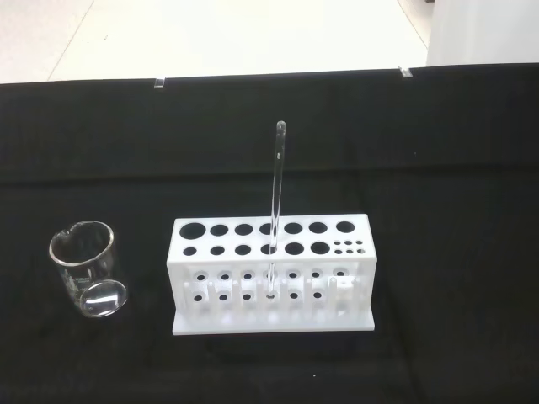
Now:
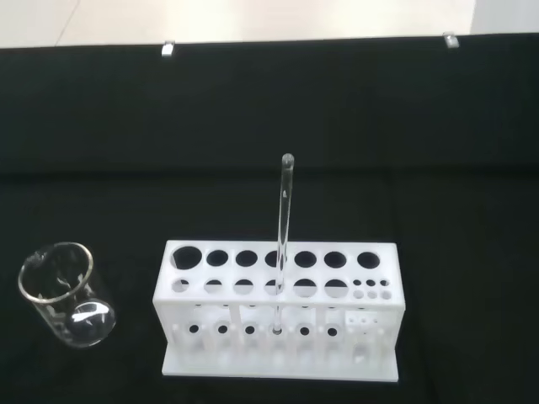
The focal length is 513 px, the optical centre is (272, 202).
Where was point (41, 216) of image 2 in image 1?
[54, 216]
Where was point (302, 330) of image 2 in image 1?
[292, 295]
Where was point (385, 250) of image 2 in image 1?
[358, 219]
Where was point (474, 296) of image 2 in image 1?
[434, 264]
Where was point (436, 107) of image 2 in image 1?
[395, 123]
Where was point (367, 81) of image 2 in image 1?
[335, 104]
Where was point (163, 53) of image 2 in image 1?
[156, 86]
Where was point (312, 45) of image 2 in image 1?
[286, 77]
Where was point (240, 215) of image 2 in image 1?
[232, 209]
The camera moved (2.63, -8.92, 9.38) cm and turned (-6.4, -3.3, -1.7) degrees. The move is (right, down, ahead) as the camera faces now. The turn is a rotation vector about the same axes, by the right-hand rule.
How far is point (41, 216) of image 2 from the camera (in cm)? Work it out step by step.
In image 1: (54, 216)
Lens distortion: small
Corrected for the turn = (54, 216) rotated by (6.4, 3.3, 1.7) degrees = (88, 153)
Shift in y = 153 − 216 = -63 px
Pixels from centre = 153 − 202 = -49 px
Depth = (focal length × move down − pixels from centre × move ahead) / shift = (513 × (-8.92) − (-49) × 9.38) / (-63) = (-4575.96 − (-459.62)) / (-63) = -4116.34 / (-63) = 65.3 cm
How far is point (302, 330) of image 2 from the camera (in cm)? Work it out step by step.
In image 1: (292, 295)
Lens distortion: small
Corrected for the turn = (292, 295) rotated by (6.4, 3.3, 1.7) degrees = (319, 238)
Shift in y = 238 − 330 = -92 px
Pixels from centre = 238 − 202 = 36 px
Depth = (focal length × move down − pixels from centre × move ahead) / shift = (513 × (-8.92) − 36 × 9.38) / (-92) = (-4575.96 − 337.68) / (-92) = -4913.64 / (-92) = 53.4 cm
